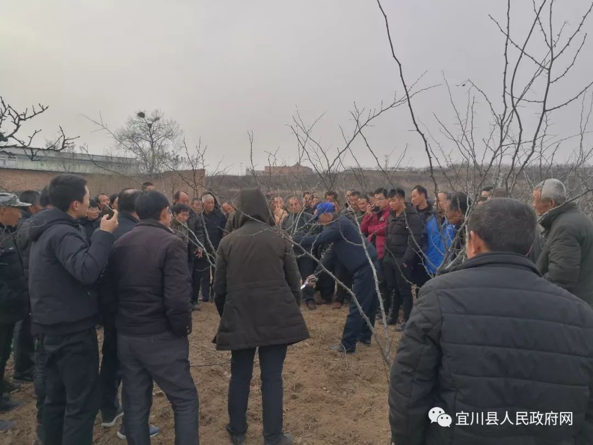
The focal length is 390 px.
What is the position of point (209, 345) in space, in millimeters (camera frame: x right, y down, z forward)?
(-1102, 1554, 4953)

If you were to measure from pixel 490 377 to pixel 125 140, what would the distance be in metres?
6.48

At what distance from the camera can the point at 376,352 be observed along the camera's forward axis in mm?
4691

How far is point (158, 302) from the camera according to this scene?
8.09ft

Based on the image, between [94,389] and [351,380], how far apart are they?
2423mm

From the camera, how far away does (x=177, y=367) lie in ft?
8.18

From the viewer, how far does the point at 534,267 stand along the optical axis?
4.52 feet

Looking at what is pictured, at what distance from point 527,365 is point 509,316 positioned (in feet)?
0.54

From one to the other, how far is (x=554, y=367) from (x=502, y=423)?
251 millimetres

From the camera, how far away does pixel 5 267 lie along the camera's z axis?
10.7 ft

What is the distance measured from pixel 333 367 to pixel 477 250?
3144mm

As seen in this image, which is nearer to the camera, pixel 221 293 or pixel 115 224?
pixel 115 224

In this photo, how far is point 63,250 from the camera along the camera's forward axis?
2.38 m

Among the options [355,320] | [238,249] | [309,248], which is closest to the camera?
[238,249]

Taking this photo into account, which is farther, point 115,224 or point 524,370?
point 115,224

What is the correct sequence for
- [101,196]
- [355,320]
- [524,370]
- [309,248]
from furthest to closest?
[101,196] > [309,248] > [355,320] > [524,370]

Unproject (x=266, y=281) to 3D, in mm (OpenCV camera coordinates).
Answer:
(-219, 427, 2857)

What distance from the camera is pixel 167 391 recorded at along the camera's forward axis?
2475 mm

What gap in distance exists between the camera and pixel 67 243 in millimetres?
2393

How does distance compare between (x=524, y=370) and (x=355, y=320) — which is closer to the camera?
(x=524, y=370)

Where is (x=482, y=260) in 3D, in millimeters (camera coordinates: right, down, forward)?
(656, 132, 1378)

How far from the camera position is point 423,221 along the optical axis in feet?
17.7

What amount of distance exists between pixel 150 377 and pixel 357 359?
8.47 ft
